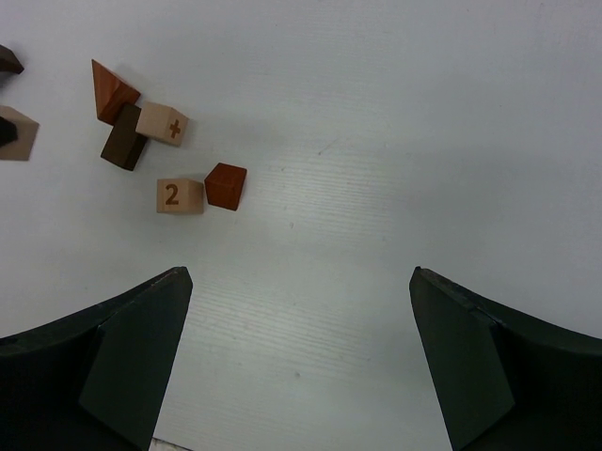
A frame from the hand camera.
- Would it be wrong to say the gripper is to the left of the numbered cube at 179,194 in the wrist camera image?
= yes
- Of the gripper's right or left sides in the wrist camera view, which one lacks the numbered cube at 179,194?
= right
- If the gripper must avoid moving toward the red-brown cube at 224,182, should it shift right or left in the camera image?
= right
